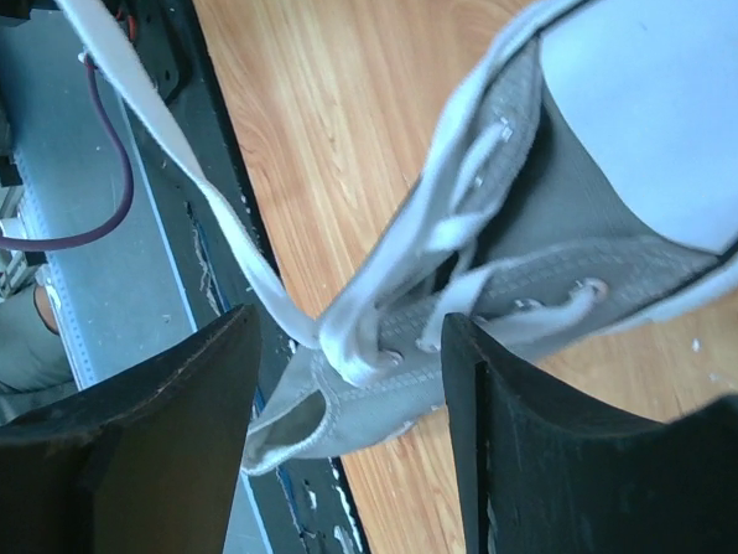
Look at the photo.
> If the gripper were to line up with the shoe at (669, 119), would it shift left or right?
To line up with the shoe at (669, 119), the gripper must shift right.
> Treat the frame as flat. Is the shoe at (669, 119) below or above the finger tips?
In the frame, the shoe at (669, 119) is above the finger tips.
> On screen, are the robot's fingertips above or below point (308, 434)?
The robot's fingertips appear above point (308, 434) in the photo.
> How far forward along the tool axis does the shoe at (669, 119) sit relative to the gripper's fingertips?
Measured along the approach axis, the fingertips are short of the shoe at (669, 119) by 1.4 centimeters.
